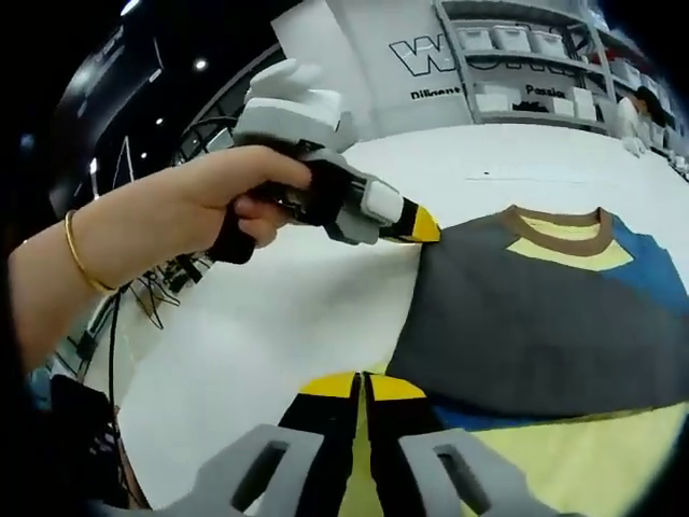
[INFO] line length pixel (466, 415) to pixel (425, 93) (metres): 2.61
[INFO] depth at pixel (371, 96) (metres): 1.82
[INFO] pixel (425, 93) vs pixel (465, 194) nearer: pixel (465, 194)
